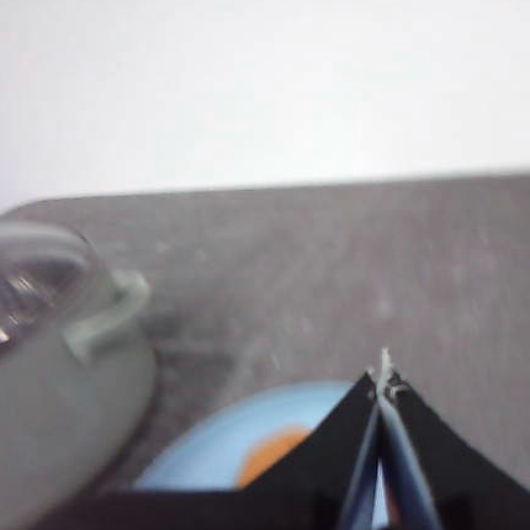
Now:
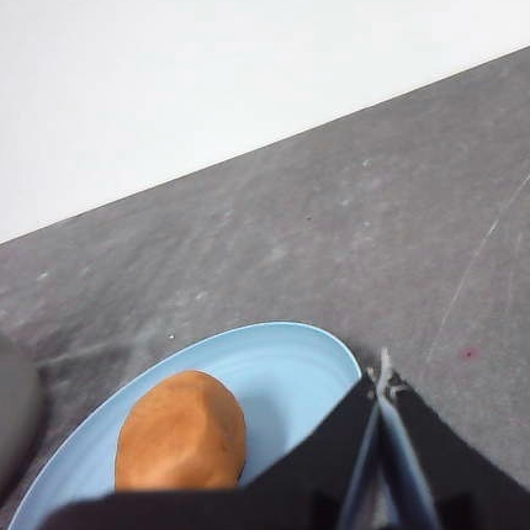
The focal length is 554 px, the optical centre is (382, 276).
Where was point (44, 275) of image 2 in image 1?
[163, 246]
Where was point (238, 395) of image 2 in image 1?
hidden
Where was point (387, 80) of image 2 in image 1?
[520, 154]
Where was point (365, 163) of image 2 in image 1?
[482, 235]
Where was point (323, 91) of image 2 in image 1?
[456, 147]
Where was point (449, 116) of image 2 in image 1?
out of view
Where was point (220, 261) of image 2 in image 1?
[328, 295]
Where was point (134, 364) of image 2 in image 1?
[238, 375]
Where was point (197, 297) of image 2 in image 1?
[303, 328]
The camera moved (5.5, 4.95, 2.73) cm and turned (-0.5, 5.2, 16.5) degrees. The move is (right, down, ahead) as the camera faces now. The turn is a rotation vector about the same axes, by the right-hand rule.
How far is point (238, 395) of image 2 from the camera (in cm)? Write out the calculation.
In image 1: hidden, so can't triangulate
Depth by eye ≈ 34.1 cm
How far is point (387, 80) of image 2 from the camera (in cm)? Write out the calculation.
In image 1: (520, 154)
Lens distortion: small
Without the rotation = (520, 154) rotated by (0.5, -5.2, -16.5) degrees = (428, 124)
Shift in y = 124 - 80 = 44 px
Pixels from centre = 124 - 276 = -152 px
Depth = (focal length · move down - pixels from centre · move ahead) / shift = (554 · 4.95 - (-152) · 2.73) / 44 = (2742.3 - (-414.96)) / 44 = 3157.26 / 44 = 71.8 cm
